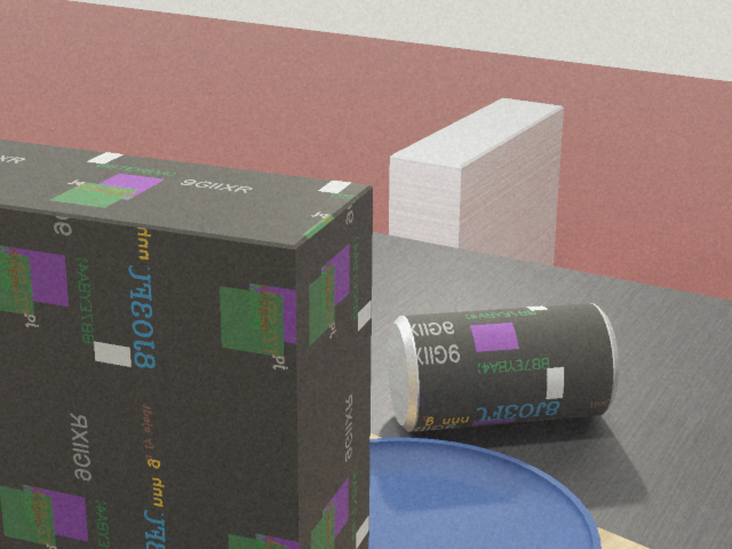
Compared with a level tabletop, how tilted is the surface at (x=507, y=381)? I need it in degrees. 79
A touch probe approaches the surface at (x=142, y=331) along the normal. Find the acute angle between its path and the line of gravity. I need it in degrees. 90
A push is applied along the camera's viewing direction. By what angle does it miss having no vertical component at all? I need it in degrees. 21
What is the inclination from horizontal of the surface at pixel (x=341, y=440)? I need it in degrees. 90
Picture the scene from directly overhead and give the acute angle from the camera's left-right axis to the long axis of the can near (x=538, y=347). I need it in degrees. 10
